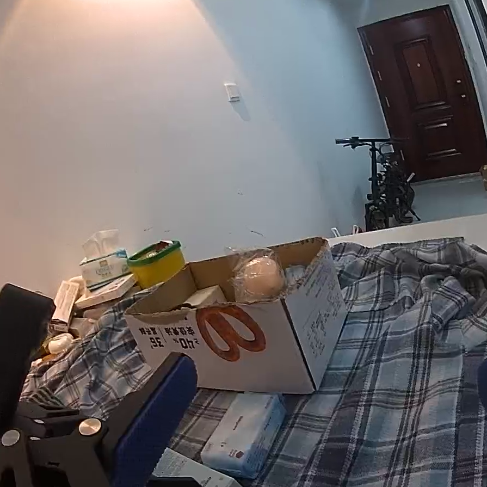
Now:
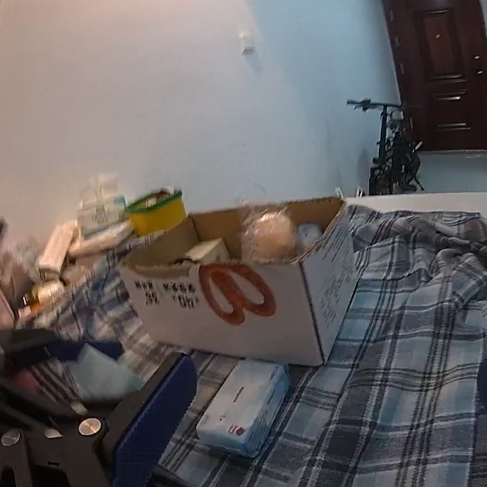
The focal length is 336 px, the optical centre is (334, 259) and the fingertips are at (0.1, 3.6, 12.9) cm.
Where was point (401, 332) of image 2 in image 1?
[383, 356]
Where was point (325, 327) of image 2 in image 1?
[314, 358]
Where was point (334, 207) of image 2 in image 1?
[316, 247]
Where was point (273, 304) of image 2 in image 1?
[263, 340]
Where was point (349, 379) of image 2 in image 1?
[339, 403]
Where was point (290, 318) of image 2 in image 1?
[279, 351]
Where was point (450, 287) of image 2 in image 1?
[429, 310]
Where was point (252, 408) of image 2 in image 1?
[250, 434]
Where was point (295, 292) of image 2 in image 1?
[281, 327]
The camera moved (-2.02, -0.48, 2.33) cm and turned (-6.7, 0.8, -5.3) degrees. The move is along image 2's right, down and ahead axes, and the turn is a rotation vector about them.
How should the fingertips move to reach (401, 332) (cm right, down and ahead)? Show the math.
Match in image 1: (383, 356)
Lens distortion: small
Without the rotation = (383, 356) rotated by (6.7, -0.8, 5.3) degrees = (370, 318)
Parallax in x = 370 - 401 = -31 px
Pixels from centre = 370 - 334 = 36 px
Depth = (focal length · move right - pixels from centre · move ahead) / parallax = (336 · (-2.02) - 36 · 2.33) / (-31) = (-678.72 - 83.88) / (-31) = -762.6 / (-31) = 24.6 cm
Right of the camera ≈ 5.1 cm
Down from the camera ≈ 5.5 cm
From the fingertips = (right, down, depth) - fingertips = (5.1, 5.5, 24.6) - (0.1, 3.6, 12.9) = (5.0, 1.9, 11.7) cm
Is that point where the fingertips would close? no
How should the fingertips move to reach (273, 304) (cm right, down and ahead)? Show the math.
Match in image 1: (263, 340)
Lens distortion: too large to triangulate
Depth ≈ 23.6 cm
Right of the camera = (x - centre x) · depth / focal length = (273 - 334) · 23.6 / 336 = -4.3 cm
Down from the camera = (y - centre y) · depth / focal length = (304 - 259) · 23.6 / 336 = 3.2 cm
From the fingertips = (right, down, depth) - fingertips = (-4.3, 3.2, 23.6) - (0.1, 3.6, 12.9) = (-4.4, -0.4, 10.7) cm
Is that point where the fingertips would close? no
